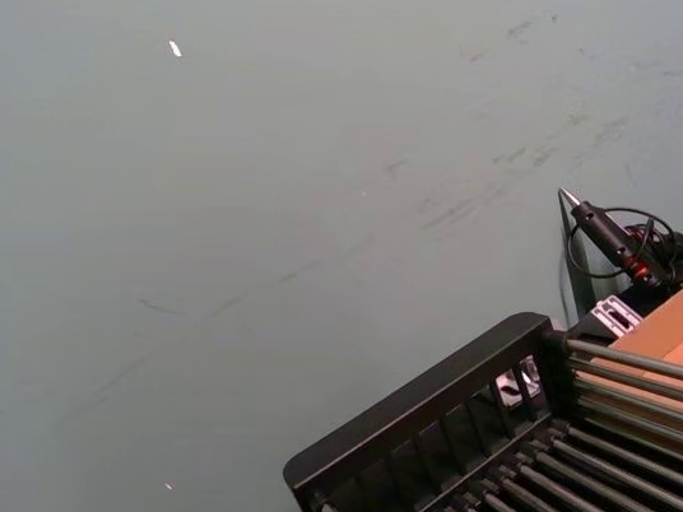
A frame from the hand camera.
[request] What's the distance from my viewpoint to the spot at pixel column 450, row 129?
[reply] The depth is 17.9in.
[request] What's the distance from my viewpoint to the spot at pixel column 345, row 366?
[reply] The depth is 17.8in.
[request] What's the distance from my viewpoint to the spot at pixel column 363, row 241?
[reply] The depth is 17.2in.
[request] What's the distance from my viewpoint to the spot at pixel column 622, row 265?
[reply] The depth is 19.0in.
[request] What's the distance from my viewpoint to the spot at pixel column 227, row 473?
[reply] The depth is 16.9in.
